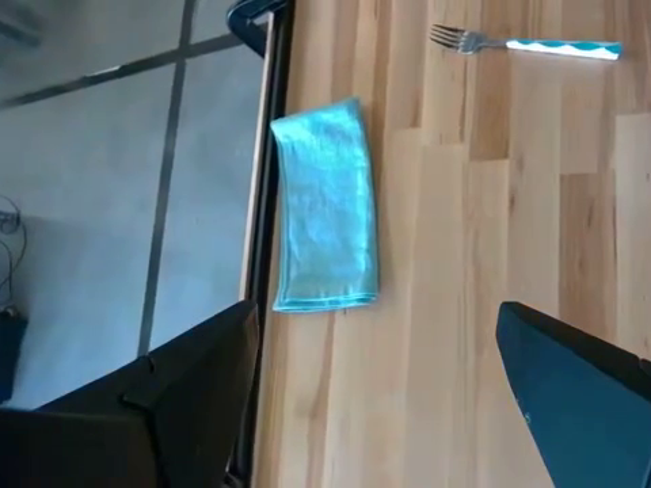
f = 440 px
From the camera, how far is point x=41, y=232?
The camera is 265.8 cm from point x=41, y=232.
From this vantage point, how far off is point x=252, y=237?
It's roughly 55.4 cm from the lens.
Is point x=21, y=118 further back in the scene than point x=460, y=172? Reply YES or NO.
YES.
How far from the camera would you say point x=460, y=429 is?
40.2 cm from the camera.
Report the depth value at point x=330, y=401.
Point x=330, y=401 sits about 48.0 cm away.
